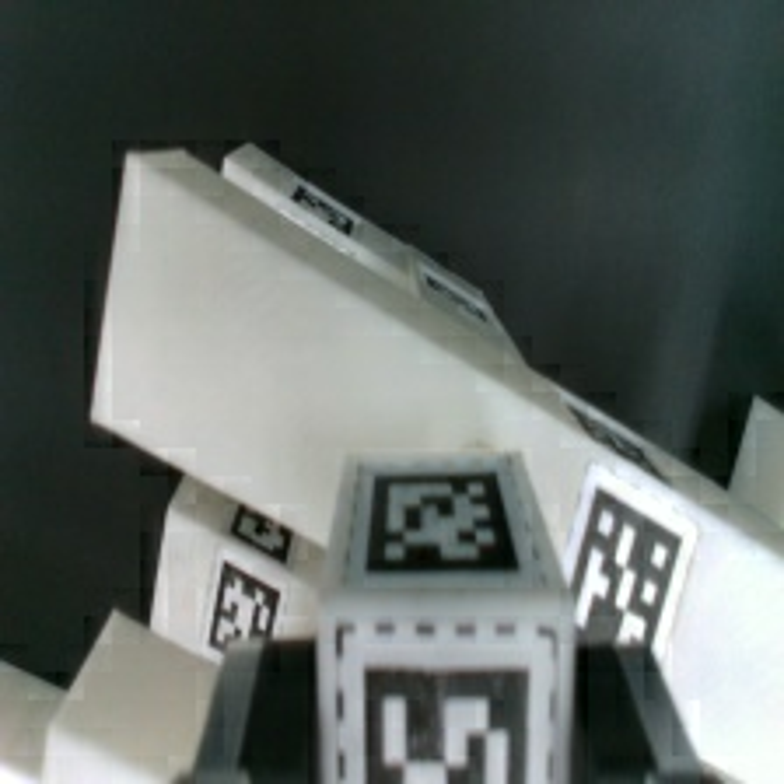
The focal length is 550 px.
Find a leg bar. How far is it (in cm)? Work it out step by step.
Position in the image: (442, 596)
Edge pixels: (320, 619), (572, 619)
Apparent span = 572 − 320 = 252 px
Actual span ≈ 3.1 cm
Distance from the camera = focal length × actual span ÷ apparent span = 550 × 3.1 ÷ 252 = 6.8 cm
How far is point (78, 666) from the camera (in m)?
0.224
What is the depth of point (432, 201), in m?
0.204
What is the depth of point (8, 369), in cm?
20.7
